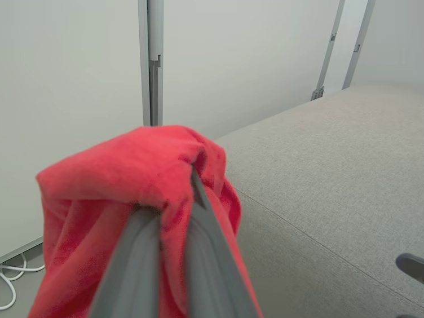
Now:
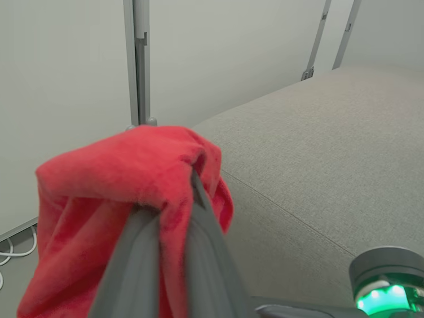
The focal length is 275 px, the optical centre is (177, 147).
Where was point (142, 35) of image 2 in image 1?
[155, 58]
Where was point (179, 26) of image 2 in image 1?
[191, 49]
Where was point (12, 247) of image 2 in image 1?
[25, 262]
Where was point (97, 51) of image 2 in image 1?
[113, 73]
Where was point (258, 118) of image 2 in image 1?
[269, 137]
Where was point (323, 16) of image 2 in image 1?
[332, 37]
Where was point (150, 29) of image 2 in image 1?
[163, 52]
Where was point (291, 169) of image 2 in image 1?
[303, 188]
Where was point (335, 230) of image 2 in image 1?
[348, 249]
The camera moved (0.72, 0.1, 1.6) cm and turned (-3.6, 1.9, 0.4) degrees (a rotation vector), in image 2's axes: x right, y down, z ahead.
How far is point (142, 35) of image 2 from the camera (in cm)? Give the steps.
Match in image 1: (155, 58)
Lens distortion: small
With the camera's turn undone = (155, 58) rotated by (3.6, -1.9, -0.4) degrees = (144, 38)
Parallax in y = 38 - 35 = 3 px, too small to triangulate
Depth by eye ~ 73.0 cm
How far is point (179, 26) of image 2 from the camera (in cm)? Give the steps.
Match in image 1: (191, 49)
Lens distortion: small
With the camera's turn undone = (191, 49) rotated by (3.6, -1.9, -0.4) degrees = (181, 29)
Parallax in y = 29 - 26 = 3 px, too small to triangulate
Depth by eye ~ 79.4 cm
